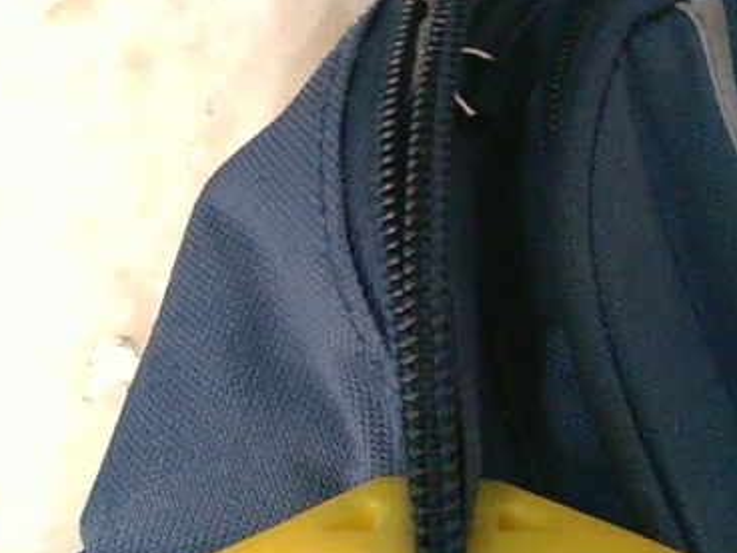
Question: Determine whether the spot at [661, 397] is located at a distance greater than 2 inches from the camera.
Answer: yes

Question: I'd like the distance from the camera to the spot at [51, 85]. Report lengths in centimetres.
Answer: 22.6 centimetres

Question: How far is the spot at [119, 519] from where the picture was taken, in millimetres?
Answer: 106 millimetres

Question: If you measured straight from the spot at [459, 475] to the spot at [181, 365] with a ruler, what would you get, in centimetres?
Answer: 4.5 centimetres

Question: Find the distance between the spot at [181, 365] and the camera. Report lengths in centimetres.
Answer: 10.5 centimetres

